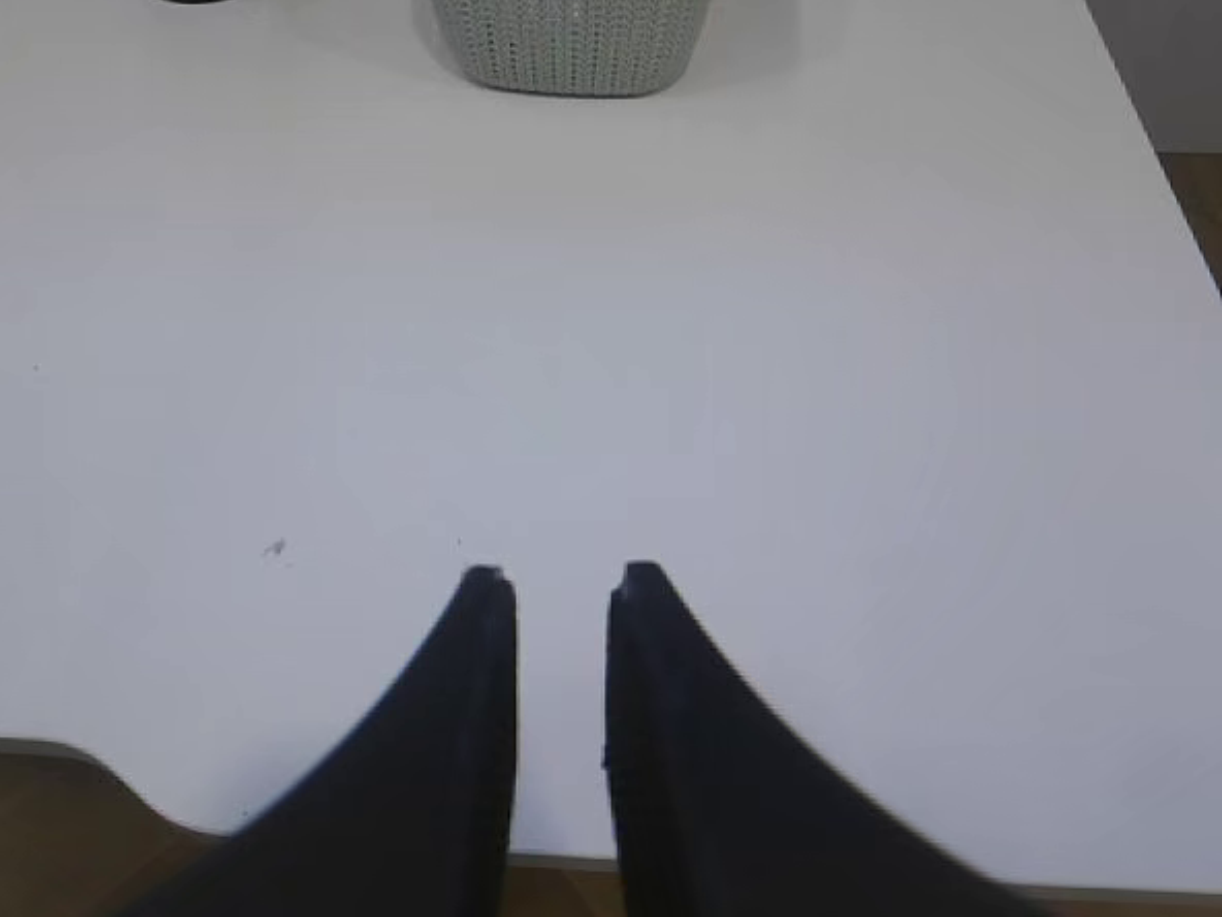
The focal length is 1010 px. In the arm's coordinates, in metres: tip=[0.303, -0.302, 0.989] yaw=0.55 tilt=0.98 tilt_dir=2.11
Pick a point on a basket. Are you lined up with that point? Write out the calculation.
Basket: at (609, 29)
Spot straight below the gripper: (538, 846)
Gap right in the picture ≈ 0.037 m
Gap up in the picture ≈ 0.354 m
Picture right, in the arm's axes = (cos(yaw), sin(yaw)) = (cos(0.55), sin(0.55)) = (0.853, 0.523)
Picture up, in the arm's axes = (-sin(yaw), cos(yaw)) = (-0.523, 0.853)
Move = gap right * picture right + gap up * picture up = 0.037 * (0.853, 0.523) + 0.354 * (-0.523, 0.853) = (-0.154, 0.321) m
Goal = tip + move = (0.303, -0.302) + (-0.154, 0.321) = (0.149, 0.019) m
Length of the move = sqrt((-0.154)^2 + 0.321^2) = 0.356 m
Lined up (within 0.02 m)? 0.356 >= 0.02, so no
